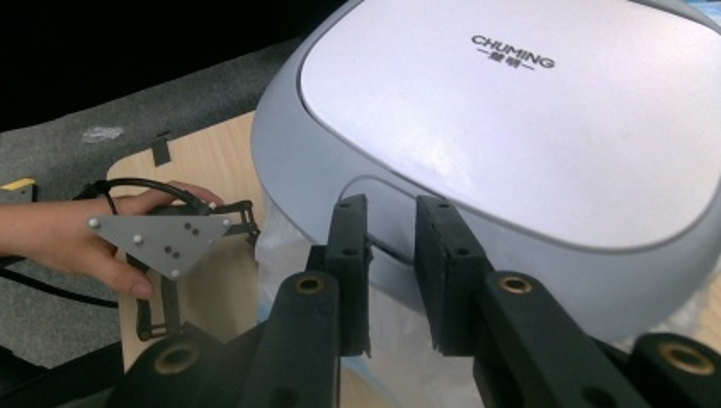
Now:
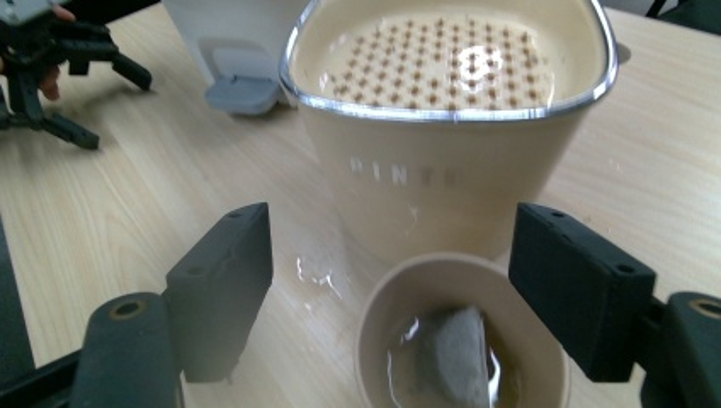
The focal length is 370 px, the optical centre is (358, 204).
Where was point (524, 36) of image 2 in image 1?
out of view
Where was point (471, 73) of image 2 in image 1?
out of view
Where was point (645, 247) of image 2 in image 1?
out of view
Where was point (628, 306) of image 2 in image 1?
on the gripper
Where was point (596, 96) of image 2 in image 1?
out of view
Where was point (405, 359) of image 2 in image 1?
out of view
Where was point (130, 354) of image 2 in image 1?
on the gripper
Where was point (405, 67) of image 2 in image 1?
out of view
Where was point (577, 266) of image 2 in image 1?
on the gripper
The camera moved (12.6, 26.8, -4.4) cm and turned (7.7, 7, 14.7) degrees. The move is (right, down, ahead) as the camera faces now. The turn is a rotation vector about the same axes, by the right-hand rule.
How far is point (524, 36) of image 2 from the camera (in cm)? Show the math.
Match in image 1: out of view, so can't triangulate
Estimated depth ≈ 20.3 cm
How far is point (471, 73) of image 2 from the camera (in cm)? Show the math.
Match in image 1: out of view, so can't triangulate
Estimated depth ≈ 18.9 cm
